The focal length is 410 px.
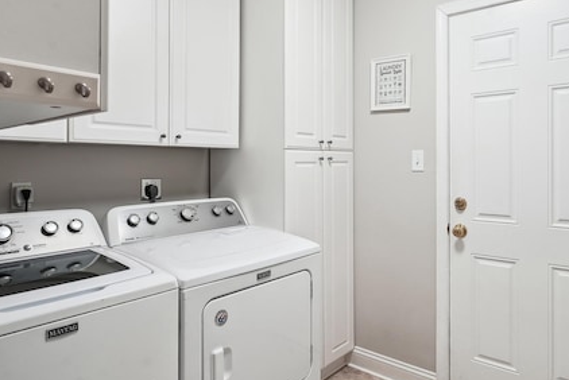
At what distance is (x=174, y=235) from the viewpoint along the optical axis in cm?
204

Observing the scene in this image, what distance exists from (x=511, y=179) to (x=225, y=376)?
1.56 meters

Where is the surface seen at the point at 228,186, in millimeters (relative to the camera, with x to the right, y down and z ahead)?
(-315, -19, 2412)

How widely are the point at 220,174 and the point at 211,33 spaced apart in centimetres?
78

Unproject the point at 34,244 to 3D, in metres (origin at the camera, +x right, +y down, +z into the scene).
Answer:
(-0.92, 0.20, 1.62)

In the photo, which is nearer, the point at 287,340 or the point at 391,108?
the point at 287,340

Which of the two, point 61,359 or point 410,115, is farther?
point 410,115

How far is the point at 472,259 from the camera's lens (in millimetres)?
2065

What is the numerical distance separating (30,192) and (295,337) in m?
1.28

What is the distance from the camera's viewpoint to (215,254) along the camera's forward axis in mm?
1678

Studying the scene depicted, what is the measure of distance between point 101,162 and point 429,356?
2007mm

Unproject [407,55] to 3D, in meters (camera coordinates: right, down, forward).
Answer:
(0.70, -0.76, 2.27)

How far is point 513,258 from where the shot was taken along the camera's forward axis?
193cm

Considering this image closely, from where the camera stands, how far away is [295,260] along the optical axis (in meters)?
1.79

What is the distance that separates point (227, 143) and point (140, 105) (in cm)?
50

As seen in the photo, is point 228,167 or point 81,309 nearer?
point 81,309

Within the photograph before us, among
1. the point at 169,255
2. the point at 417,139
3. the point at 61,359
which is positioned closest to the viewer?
the point at 61,359

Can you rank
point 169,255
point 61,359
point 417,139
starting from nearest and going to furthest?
point 61,359 < point 169,255 < point 417,139

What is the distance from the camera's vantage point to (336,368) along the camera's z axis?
2.53 metres

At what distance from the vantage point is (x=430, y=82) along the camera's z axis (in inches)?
86.0

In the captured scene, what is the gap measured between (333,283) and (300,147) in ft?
2.76

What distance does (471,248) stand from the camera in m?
2.07

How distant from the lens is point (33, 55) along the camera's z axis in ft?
2.32
